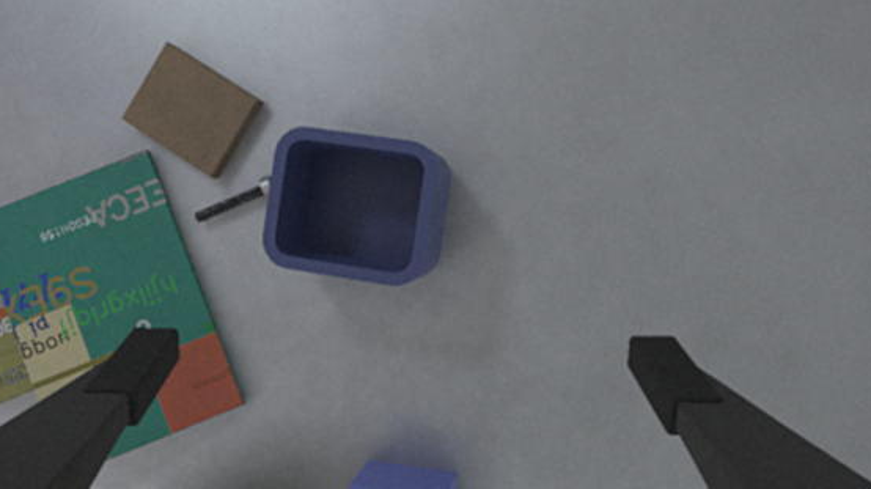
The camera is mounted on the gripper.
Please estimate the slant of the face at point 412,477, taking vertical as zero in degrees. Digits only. 0
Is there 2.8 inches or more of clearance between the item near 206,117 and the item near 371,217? No.
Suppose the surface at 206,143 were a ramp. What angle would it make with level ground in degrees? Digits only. 0
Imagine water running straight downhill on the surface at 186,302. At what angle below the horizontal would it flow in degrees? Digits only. 11
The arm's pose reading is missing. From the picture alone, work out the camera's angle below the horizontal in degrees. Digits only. 82
